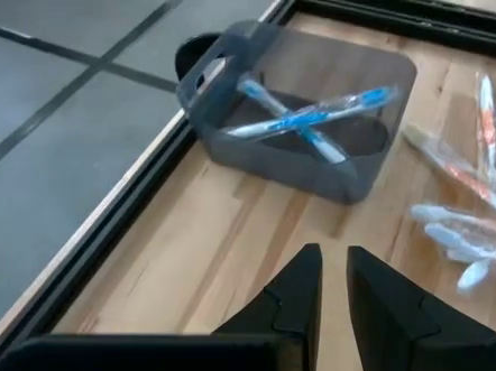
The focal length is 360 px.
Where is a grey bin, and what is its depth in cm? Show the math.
Pixel: (311, 67)
Endpoints: (265, 178), (312, 35)
Apparent size = sqrt((312 - 265)^2 + (178 - 35)^2) = 151 px
Actual size ≈ 15.5 cm
Distance from the camera = focal length * actual size / apparent size = 360 * 15.5 / 151 = 37.0 cm
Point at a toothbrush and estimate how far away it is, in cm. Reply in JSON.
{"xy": [338, 108], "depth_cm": 35.9}
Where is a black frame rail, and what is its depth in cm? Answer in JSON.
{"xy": [480, 31], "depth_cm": 48.2}
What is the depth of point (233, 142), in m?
0.334
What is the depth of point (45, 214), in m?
1.347
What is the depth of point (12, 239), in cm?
128.9
